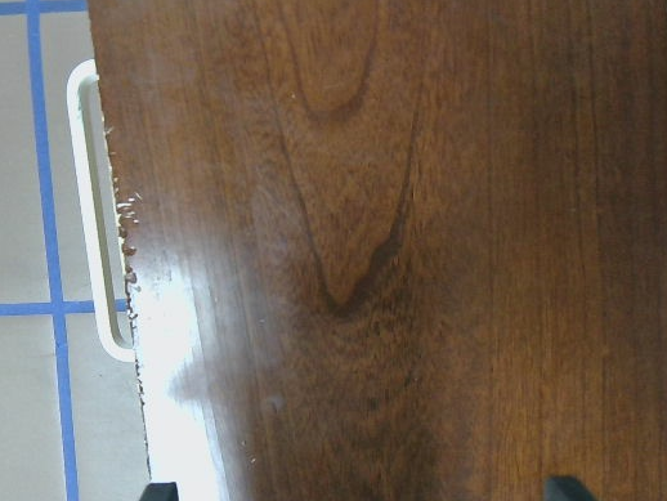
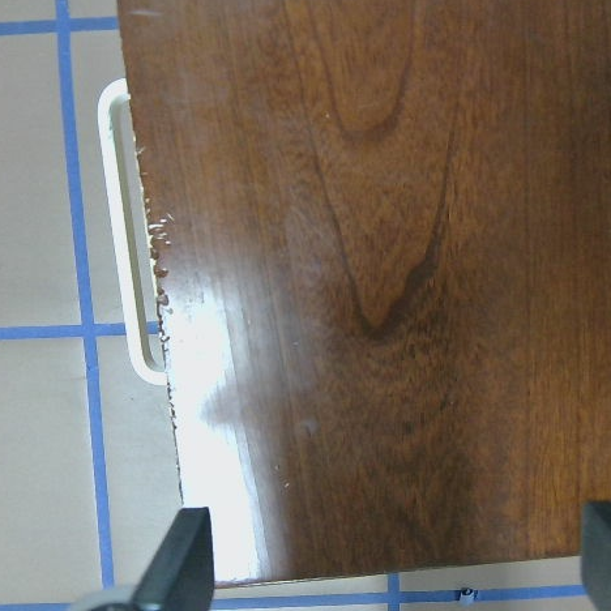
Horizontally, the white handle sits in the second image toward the left.
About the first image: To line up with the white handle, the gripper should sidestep left.
